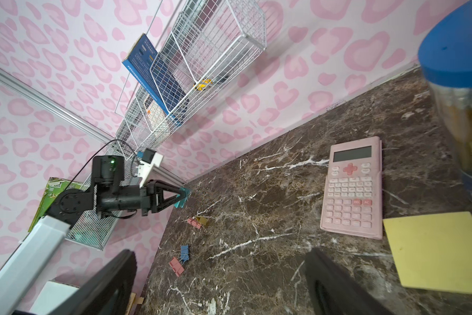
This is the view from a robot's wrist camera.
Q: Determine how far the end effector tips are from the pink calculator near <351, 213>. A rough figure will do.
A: 28 centimeters
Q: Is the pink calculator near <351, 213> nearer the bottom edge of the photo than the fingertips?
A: no
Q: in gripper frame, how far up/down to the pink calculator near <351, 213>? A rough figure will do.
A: 11 centimeters down
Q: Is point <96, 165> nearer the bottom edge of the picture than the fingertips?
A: no
